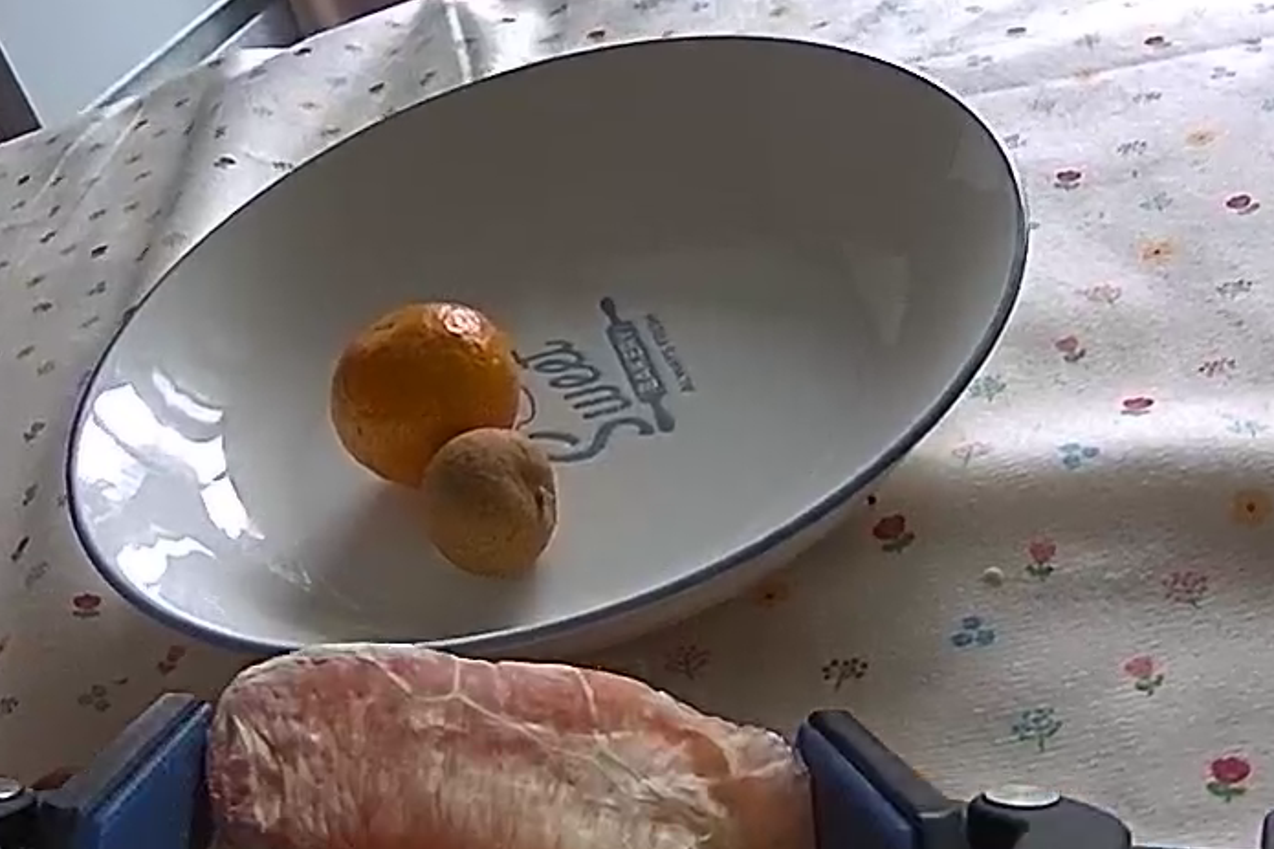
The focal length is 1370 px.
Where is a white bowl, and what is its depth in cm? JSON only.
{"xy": [860, 164], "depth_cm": 29.7}
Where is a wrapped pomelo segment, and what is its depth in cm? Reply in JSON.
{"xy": [516, 809], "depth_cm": 12.0}
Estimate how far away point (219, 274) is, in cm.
34.1
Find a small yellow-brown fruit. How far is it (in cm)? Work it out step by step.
Location: (488, 497)
Edge pixels: (486, 428), (486, 578)
Size in the image = 578 − 428 = 150 px
Real size ≈ 2.8 cm
Distance from the camera = focal length × real size / size in the image = 1370 × 2.8 / 150 = 25.6 cm
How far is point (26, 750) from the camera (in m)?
0.27
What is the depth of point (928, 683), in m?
0.22
